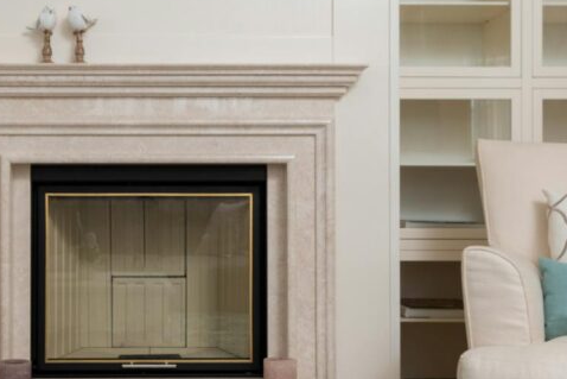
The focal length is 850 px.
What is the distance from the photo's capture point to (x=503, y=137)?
327cm

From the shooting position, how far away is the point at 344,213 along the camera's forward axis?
2804 mm

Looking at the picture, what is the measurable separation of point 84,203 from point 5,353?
549mm

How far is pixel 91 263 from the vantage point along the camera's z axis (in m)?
2.78

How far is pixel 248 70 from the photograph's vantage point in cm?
269

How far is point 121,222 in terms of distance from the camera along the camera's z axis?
9.17 feet

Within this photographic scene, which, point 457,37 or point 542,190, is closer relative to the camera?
point 542,190

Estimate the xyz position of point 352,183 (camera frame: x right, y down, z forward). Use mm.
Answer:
(219, -19, 2811)

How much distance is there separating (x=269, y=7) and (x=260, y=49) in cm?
14

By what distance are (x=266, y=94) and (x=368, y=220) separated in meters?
0.53

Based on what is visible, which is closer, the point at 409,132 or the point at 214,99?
the point at 214,99

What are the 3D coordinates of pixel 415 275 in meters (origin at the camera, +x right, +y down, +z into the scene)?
(0.52, 0.34, 3.50)

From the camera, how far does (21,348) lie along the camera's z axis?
264 centimetres

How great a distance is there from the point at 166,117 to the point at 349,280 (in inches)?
31.2

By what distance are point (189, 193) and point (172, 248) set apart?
0.20 meters

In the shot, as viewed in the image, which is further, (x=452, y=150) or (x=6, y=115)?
(x=452, y=150)

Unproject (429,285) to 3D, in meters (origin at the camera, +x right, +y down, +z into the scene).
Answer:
(0.57, 0.38, 3.50)

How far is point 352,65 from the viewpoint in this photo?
2728 millimetres

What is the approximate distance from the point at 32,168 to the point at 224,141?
2.08ft

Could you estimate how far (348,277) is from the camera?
9.20 ft

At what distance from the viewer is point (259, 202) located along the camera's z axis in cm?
281
